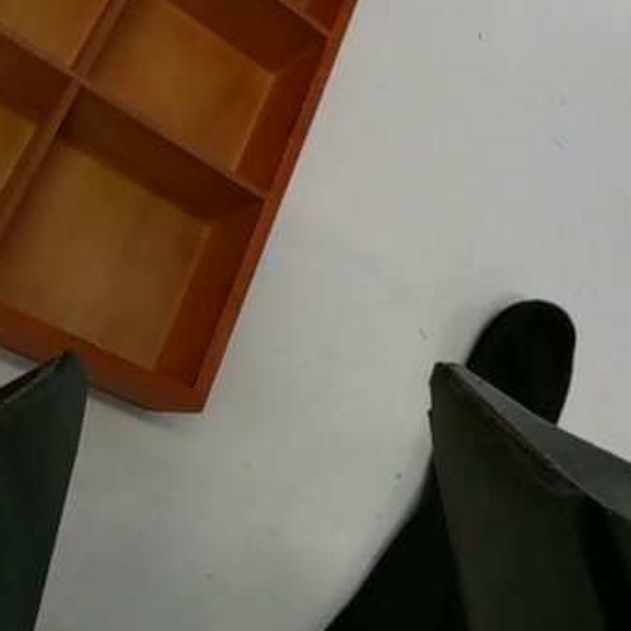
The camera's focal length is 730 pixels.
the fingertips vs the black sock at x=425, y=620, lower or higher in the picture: higher
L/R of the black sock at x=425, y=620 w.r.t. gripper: right
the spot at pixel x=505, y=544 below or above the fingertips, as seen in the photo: below
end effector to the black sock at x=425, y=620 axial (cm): 2
